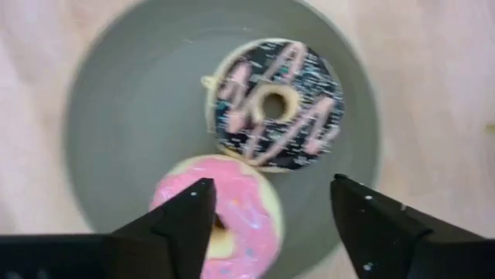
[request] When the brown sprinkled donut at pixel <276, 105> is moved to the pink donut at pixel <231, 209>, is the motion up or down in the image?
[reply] down
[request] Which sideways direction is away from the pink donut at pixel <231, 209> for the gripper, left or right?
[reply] right
